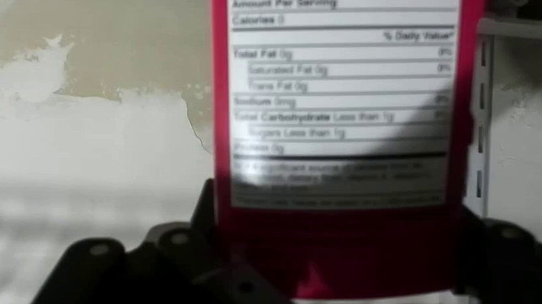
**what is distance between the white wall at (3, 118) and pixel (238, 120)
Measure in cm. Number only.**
29.6

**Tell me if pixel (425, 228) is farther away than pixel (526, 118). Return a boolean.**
False

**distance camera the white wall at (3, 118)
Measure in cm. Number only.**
34.7

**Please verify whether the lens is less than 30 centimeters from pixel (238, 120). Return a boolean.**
True

